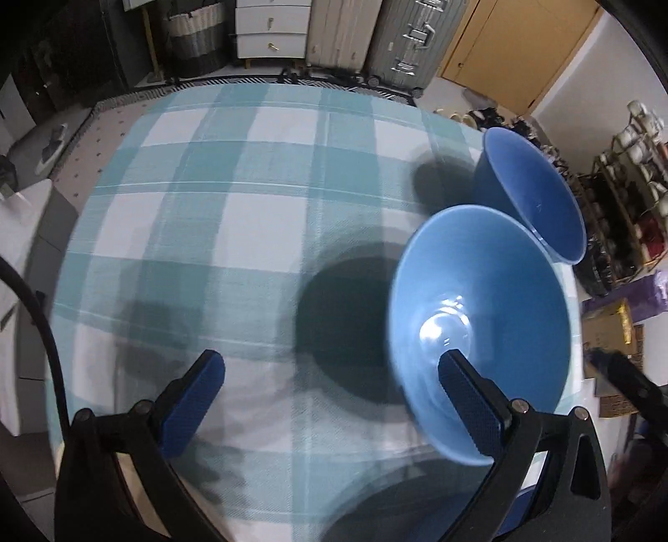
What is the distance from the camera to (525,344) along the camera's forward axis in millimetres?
166

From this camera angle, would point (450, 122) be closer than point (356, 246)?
No

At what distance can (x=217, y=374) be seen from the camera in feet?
0.322

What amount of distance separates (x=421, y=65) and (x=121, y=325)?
1.434 meters

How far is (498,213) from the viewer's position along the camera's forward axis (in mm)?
150

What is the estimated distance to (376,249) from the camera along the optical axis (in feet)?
0.738

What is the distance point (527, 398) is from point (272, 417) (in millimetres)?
197

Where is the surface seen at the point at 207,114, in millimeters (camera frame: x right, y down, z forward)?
(-161, -210, 255)

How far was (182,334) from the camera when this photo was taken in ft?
0.575

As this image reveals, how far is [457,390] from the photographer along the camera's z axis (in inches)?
3.53

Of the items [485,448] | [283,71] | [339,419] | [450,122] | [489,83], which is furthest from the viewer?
[489,83]

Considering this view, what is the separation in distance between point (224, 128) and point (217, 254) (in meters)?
0.168

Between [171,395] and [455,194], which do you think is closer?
[171,395]

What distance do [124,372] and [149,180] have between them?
197 millimetres

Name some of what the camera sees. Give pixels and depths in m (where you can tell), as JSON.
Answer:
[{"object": "wooden door", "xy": [509, 50]}, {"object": "teal checked tablecloth", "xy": [234, 233], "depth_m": 0.209}, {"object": "shoe rack", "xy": [635, 175]}, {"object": "darker bowl", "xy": [538, 196], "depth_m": 0.239}]

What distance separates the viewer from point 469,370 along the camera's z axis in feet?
0.288

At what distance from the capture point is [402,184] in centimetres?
25.6

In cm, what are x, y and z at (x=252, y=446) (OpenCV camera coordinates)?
(-6.0, 12.9, 15.7)
